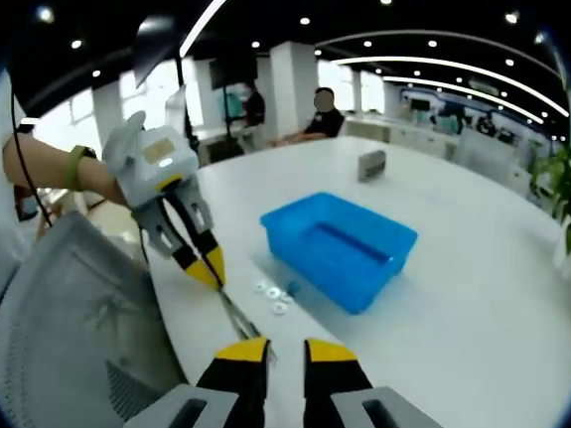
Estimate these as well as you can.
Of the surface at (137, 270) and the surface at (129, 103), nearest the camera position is the surface at (137, 270).
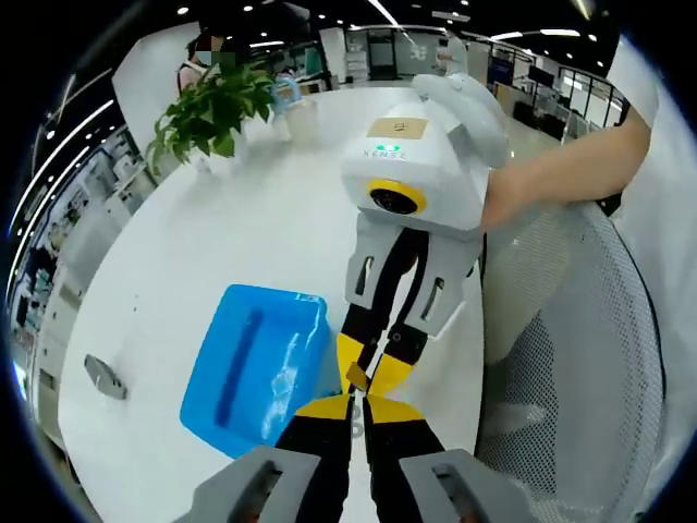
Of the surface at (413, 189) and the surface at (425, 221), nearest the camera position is the surface at (413, 189).
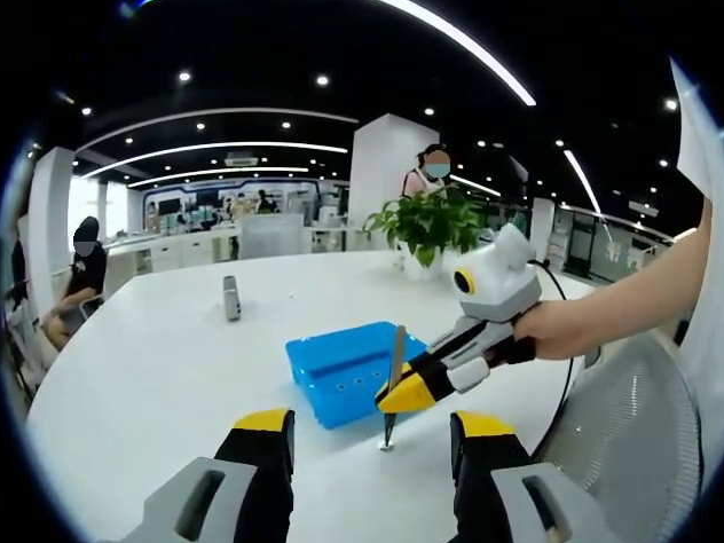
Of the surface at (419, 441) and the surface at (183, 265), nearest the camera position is the surface at (419, 441).
